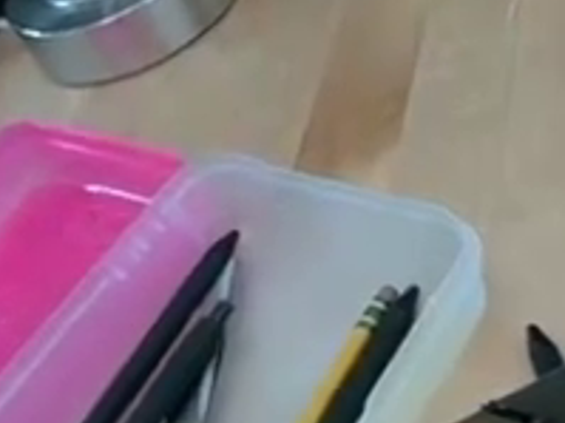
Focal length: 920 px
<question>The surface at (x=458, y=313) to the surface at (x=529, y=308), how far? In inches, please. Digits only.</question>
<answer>1.2</answer>
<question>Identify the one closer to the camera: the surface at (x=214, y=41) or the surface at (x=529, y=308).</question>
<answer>surface at (x=529, y=308)</answer>
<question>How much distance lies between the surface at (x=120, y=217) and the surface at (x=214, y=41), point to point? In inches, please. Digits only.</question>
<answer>5.0</answer>
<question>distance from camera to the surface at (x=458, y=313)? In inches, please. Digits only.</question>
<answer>11.2</answer>
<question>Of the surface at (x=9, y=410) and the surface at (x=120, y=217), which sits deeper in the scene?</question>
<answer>surface at (x=120, y=217)</answer>
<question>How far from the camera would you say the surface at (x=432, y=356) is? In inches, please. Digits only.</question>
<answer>11.1</answer>
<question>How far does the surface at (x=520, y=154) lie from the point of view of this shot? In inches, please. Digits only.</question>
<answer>13.9</answer>
